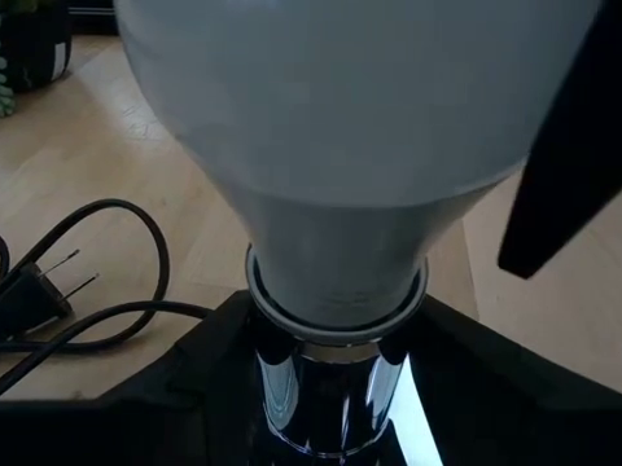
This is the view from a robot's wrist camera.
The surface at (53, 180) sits 238 mm from the camera.
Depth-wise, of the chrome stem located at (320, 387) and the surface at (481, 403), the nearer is the surface at (481, 403).
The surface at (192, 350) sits 71 mm from the camera.
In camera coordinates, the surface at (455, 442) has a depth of 78 mm.
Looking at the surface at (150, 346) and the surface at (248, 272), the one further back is the surface at (150, 346).
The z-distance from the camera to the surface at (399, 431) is 140 mm.
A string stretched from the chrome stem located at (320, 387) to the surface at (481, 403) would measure 38 mm.
